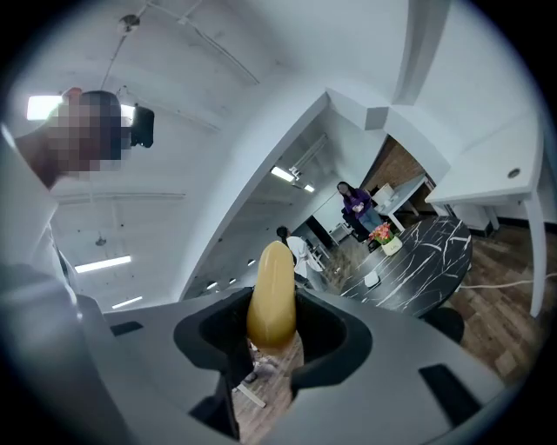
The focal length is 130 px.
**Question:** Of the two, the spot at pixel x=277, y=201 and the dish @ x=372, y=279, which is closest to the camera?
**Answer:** The dish @ x=372, y=279

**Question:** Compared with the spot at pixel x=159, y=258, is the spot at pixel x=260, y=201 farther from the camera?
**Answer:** Yes

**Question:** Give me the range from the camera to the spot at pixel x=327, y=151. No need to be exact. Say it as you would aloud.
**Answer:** Three hundred ninety centimetres

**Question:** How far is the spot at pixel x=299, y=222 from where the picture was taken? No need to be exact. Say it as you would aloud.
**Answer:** Six hundred eighty-two centimetres

